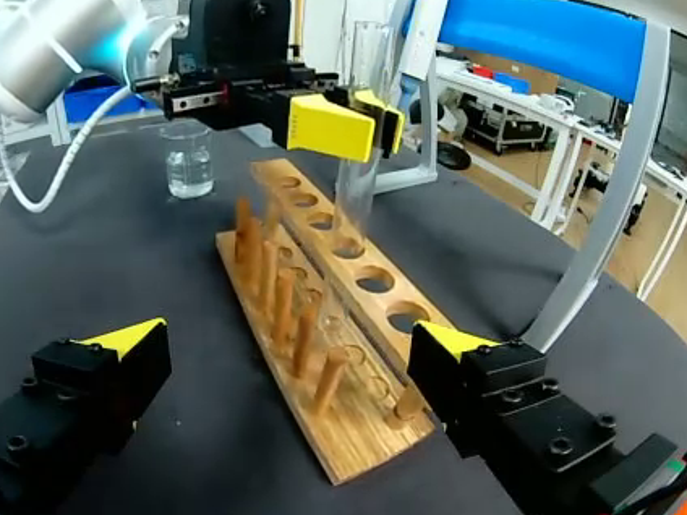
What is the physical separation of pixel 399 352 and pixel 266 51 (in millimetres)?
202

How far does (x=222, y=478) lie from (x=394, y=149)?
0.20 meters

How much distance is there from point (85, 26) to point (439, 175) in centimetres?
50.3

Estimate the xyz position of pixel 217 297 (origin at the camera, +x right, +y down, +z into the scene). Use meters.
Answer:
(-0.102, 0.035, 0.269)

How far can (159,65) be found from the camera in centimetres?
21.5

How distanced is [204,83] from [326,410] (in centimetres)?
20.6

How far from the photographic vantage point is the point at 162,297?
10.13 inches

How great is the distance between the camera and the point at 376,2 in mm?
2204

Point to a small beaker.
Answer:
(187, 165)

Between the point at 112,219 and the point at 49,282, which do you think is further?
the point at 112,219

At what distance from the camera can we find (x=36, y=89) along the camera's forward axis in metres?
0.19

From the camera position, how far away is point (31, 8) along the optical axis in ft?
0.46

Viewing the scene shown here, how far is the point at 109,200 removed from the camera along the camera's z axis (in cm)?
35.6

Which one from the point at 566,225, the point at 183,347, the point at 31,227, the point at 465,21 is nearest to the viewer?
the point at 183,347

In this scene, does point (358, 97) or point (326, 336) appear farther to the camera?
point (326, 336)

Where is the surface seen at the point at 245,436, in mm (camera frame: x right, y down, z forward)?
(-54, 112, 183)

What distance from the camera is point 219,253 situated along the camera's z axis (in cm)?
31.0

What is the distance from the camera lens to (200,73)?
0.17m
